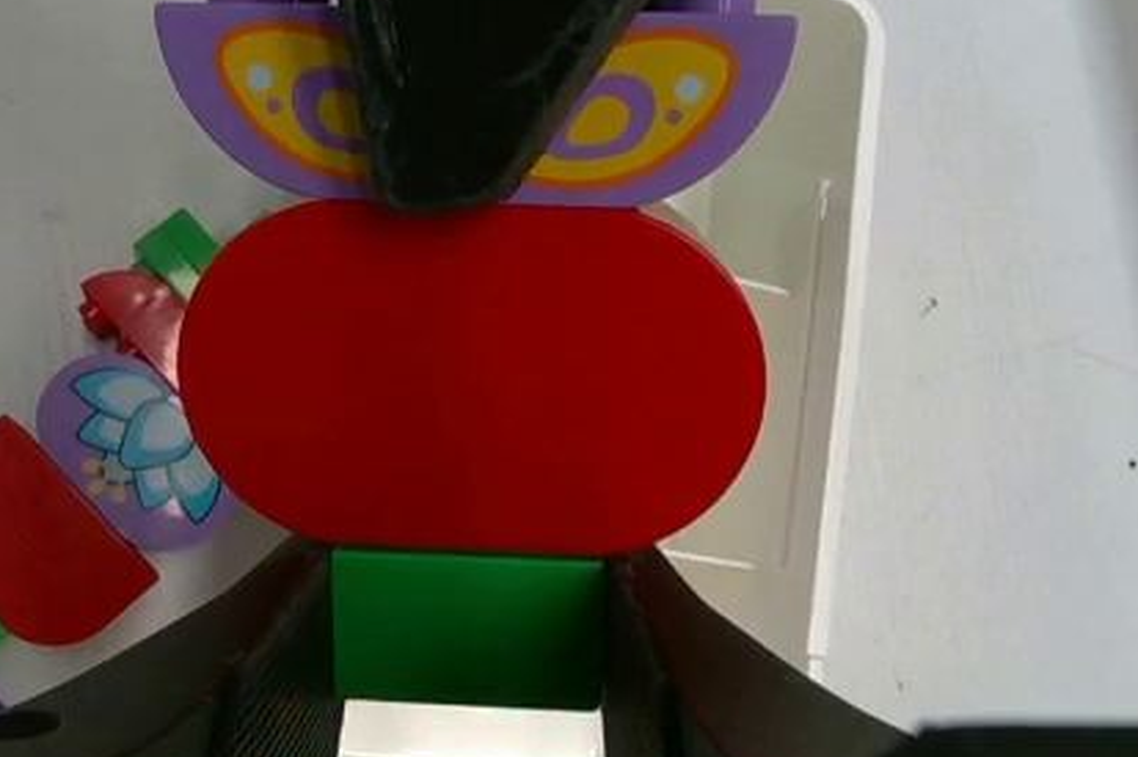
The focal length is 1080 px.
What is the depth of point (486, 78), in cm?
9.8
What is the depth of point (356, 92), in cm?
10.3
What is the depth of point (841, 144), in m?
0.330
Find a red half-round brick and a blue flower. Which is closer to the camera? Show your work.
Red half-round brick: pixel (494, 381), depth ≈ 11.6 cm
Blue flower: pixel (139, 425), depth ≈ 31.0 cm
Comparison: 11.6 < 31.0
Closer to the camera: red half-round brick
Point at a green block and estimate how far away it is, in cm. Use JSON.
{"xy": [439, 628], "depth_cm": 12.4}
